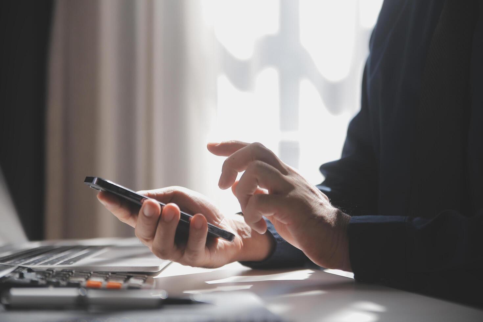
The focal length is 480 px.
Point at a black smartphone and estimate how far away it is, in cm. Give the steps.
Pixel: (139, 201)
Opposite edges: (85, 178), (233, 239)
Apparent size = √((233 - 85)² + (239 - 178)²) = 160 px
Physical size ≈ 14.3 cm
Depth = focal length × physical size / apparent size = 480 × 14.3 / 160 = 42.9 cm
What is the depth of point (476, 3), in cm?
54.0
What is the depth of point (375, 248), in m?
0.429
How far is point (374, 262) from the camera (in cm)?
42.8
